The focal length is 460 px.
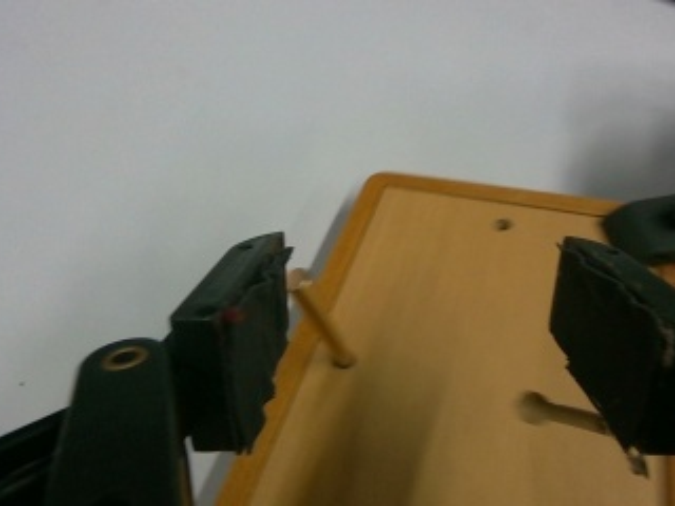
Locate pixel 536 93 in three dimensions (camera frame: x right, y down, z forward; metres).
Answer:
(0.125, -0.100, 0.275)

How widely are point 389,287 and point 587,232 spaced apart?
0.078 m

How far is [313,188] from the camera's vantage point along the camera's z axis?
21.5 centimetres

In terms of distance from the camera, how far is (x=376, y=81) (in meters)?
0.261

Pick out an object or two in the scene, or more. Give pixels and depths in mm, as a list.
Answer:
- board [429, 348]: 155 mm

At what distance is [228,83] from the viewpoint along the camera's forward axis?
0.804ft

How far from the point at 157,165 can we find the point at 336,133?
8.6 cm

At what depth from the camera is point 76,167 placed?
0.206 metres

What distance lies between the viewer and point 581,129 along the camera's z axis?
263 mm

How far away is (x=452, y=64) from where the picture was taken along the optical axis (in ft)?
0.918

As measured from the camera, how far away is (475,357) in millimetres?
152

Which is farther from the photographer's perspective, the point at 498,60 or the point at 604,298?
the point at 498,60

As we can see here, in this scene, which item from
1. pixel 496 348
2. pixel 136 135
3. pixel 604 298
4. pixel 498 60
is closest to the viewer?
pixel 604 298

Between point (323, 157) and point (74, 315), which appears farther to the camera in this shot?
point (323, 157)

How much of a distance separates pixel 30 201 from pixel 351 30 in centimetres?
19.7

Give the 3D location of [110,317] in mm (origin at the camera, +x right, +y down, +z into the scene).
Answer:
(-81, 23, 173)

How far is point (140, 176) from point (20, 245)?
0.170ft

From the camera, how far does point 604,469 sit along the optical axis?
5.00 inches
